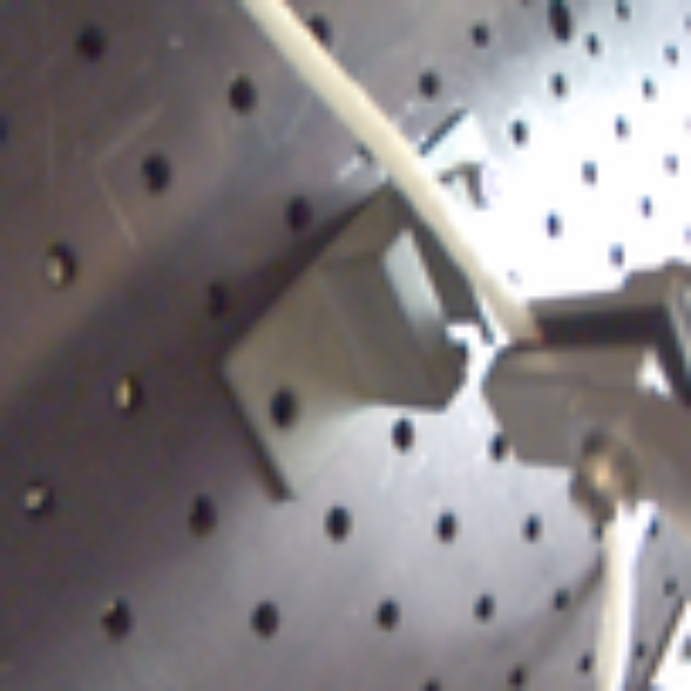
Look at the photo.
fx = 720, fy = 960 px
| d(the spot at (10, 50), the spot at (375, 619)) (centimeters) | 12.9 |
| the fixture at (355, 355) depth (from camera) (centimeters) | 16.4 |
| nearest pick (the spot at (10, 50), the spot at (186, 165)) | spot at (10, 50) |
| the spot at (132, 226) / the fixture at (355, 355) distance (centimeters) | 5.5 |
